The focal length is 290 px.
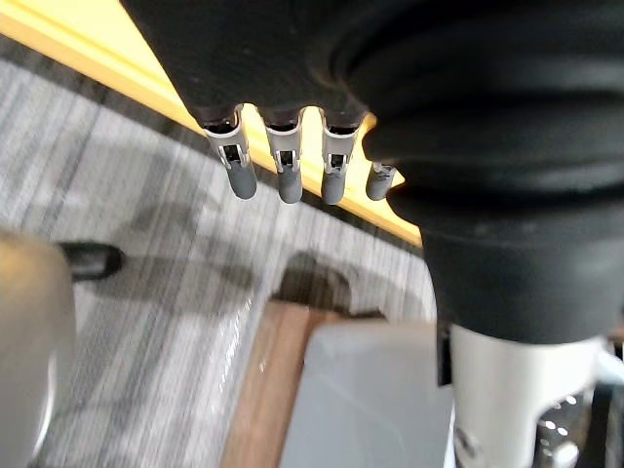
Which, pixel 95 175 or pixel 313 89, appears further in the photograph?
pixel 95 175

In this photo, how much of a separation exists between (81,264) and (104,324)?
0.325ft

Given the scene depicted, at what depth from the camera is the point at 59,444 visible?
1.392 ft

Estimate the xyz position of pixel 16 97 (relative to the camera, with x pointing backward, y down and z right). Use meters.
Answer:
(-0.412, -0.210, -0.438)

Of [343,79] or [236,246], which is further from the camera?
[236,246]

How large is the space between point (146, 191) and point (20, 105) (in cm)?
19.6

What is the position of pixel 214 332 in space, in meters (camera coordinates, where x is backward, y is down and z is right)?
(-0.545, 0.166, -0.197)

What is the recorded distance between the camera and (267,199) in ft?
2.024

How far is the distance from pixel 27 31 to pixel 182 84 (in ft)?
1.257

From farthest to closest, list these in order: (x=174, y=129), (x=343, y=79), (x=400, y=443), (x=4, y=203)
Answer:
1. (x=174, y=129)
2. (x=4, y=203)
3. (x=400, y=443)
4. (x=343, y=79)

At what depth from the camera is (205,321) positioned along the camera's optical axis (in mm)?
538

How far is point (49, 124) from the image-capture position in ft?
1.419

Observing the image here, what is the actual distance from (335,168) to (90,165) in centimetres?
48.3

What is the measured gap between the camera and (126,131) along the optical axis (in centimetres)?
48.5

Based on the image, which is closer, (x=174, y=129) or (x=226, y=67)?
(x=226, y=67)

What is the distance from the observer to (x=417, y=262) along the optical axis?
2.896 ft

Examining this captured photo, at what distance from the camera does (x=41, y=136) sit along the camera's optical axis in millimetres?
427

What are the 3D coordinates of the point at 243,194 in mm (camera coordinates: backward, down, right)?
(-176, -30, -46)

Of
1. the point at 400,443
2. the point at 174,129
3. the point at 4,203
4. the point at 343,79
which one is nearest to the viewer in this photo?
the point at 343,79

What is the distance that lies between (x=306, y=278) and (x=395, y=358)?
375 mm

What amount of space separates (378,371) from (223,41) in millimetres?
313

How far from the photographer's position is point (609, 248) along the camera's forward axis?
0.138 feet

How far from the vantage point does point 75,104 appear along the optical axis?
0.451 m
